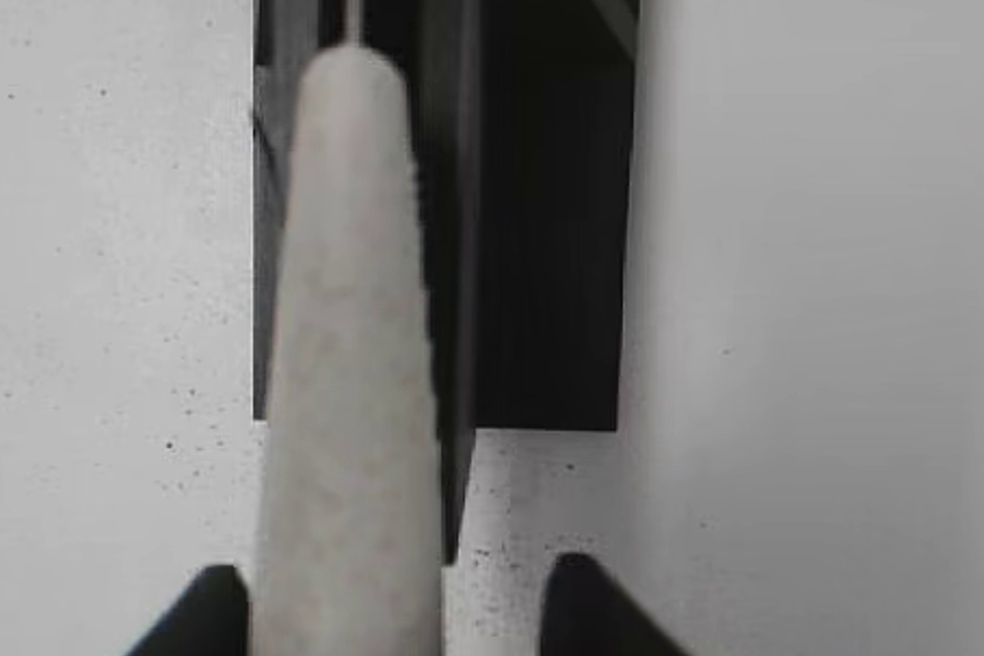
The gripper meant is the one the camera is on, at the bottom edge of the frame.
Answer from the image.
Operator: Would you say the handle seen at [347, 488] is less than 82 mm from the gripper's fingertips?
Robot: Yep
